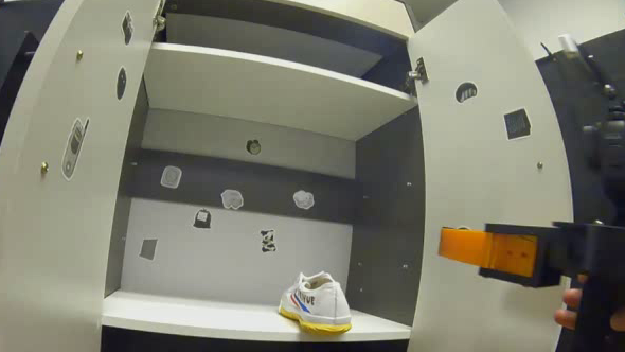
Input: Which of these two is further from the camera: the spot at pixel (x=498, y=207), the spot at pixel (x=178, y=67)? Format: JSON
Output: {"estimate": "spot at pixel (x=178, y=67)"}
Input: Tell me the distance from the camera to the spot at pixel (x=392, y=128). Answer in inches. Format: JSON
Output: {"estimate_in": 26.2}
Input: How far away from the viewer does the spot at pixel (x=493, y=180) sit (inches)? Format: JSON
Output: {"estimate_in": 16.0}
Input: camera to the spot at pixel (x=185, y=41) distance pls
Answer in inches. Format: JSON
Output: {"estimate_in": 26.2}
